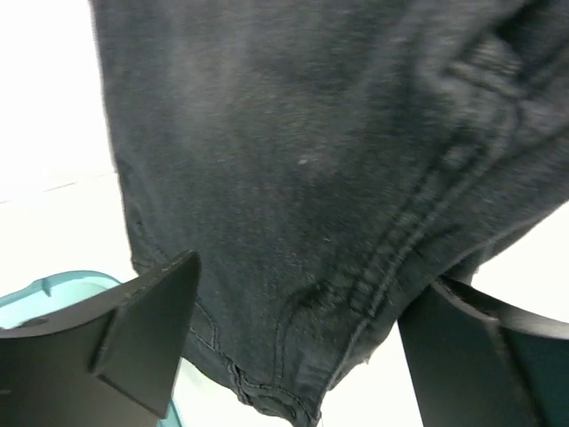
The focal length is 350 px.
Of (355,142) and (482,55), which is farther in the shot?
(355,142)

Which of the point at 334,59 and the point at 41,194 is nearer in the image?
the point at 334,59

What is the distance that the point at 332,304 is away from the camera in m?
0.130

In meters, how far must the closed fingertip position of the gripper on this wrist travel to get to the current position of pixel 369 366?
0.300

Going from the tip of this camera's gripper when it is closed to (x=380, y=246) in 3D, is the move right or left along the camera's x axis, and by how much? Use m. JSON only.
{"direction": "right", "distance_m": 0.028}

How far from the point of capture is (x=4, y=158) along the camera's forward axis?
1.857 feet

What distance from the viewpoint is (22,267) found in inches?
19.04

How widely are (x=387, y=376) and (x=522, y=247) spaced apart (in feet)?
0.995

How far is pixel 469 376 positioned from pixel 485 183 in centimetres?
4.7

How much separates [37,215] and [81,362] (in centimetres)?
60.8

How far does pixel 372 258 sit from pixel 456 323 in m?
0.033

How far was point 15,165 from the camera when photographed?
0.581m

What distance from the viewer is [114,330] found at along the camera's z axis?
3.22 inches

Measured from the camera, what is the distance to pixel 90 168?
636 mm

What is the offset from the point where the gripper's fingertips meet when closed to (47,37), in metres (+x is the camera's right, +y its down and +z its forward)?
(-0.348, -0.272, 0.345)

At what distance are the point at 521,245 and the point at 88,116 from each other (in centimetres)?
72.8

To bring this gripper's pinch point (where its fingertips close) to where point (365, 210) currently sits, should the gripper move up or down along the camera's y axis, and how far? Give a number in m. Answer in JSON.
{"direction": "up", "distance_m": 0.020}

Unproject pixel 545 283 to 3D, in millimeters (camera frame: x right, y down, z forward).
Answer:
(351, 95, 470)

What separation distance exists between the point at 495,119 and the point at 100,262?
525 mm

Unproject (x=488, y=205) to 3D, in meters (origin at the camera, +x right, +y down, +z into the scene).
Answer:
(0.052, -0.002, 0.090)

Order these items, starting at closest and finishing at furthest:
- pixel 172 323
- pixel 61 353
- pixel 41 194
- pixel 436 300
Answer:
pixel 61 353, pixel 436 300, pixel 172 323, pixel 41 194

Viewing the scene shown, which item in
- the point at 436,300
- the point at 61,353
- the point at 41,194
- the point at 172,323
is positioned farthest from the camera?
the point at 41,194

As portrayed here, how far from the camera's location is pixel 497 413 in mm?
72

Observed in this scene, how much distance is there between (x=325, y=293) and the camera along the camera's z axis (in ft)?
0.430

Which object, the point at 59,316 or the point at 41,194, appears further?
the point at 41,194

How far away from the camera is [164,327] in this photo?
0.367 feet

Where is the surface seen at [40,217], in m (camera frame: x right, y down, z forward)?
(-0.400, 0.006, 0.553)
